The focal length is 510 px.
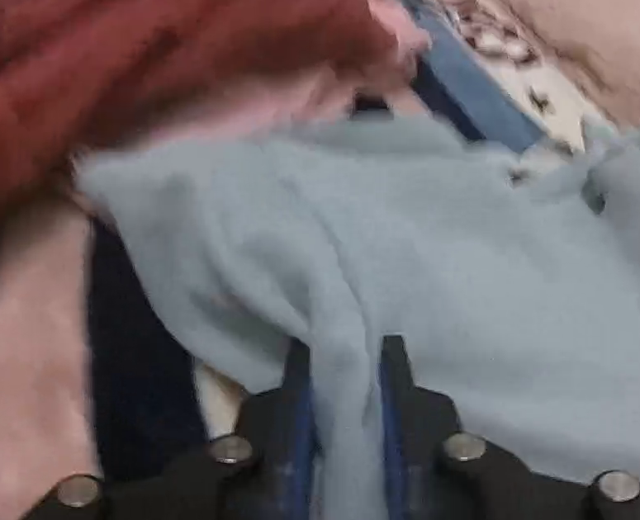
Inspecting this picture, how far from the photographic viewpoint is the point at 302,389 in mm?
104

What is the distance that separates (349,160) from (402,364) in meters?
0.094

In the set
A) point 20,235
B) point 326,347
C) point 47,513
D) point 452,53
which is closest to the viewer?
point 47,513

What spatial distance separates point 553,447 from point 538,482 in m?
0.056

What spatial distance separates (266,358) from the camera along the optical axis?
0.460 ft

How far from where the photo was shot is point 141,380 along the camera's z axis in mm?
140

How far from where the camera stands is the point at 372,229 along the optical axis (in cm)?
15.7

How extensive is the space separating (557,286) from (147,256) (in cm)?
13.8

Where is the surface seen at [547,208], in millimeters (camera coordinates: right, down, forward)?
(95, -21, 196)

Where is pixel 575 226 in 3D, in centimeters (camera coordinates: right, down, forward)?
(10.6, -1.3, 19.1)

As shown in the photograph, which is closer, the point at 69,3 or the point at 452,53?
the point at 69,3

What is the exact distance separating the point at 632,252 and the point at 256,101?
179 mm

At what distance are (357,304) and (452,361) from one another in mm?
32

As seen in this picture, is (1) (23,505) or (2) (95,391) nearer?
(1) (23,505)

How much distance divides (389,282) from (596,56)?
0.411m

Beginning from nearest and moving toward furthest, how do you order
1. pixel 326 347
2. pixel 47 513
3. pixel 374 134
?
1. pixel 47 513
2. pixel 326 347
3. pixel 374 134

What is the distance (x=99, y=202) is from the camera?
0.534 feet

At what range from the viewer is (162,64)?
0.579ft

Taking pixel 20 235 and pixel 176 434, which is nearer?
pixel 176 434

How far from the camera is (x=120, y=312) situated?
0.153 m

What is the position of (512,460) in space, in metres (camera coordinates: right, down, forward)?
(0.032, 0.034, 0.076)

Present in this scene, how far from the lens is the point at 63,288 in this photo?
15.1 centimetres

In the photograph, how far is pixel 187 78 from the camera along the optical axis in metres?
0.184
